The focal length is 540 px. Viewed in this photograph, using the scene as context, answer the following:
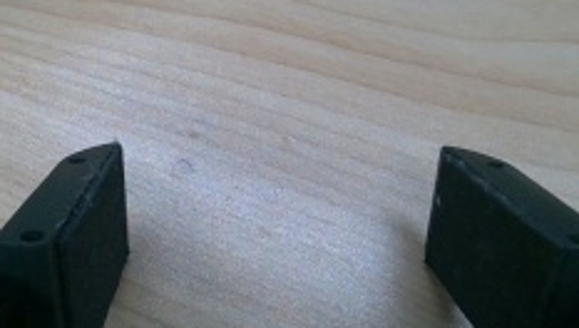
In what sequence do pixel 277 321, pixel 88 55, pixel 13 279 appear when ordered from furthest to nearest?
pixel 88 55, pixel 277 321, pixel 13 279

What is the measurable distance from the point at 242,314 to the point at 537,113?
0.08m

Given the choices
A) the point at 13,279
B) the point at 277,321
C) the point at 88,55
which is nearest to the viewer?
the point at 13,279

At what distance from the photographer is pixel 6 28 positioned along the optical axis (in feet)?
0.42

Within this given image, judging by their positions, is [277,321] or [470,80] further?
[470,80]

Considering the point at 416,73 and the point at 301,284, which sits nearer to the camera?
the point at 301,284

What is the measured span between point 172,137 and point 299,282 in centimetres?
4.1

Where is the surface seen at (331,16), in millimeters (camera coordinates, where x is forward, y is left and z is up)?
(138, -10, 37)

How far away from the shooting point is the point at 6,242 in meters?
0.06

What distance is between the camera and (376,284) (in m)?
0.10

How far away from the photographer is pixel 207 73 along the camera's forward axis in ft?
0.41

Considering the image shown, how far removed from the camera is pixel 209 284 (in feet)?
0.33

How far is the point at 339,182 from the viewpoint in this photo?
114 mm

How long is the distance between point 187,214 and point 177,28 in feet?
0.17

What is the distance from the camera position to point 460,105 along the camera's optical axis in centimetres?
12.7

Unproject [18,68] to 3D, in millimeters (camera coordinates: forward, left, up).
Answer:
(122, 64, 23)

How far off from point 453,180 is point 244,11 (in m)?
0.07

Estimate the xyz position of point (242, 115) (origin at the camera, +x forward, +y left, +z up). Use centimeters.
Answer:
(12.0, 1.1, 1.1)

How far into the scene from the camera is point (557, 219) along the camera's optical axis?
6.9cm

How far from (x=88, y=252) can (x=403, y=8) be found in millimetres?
105

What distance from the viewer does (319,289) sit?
0.10 metres

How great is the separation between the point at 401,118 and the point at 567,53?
4.7 cm
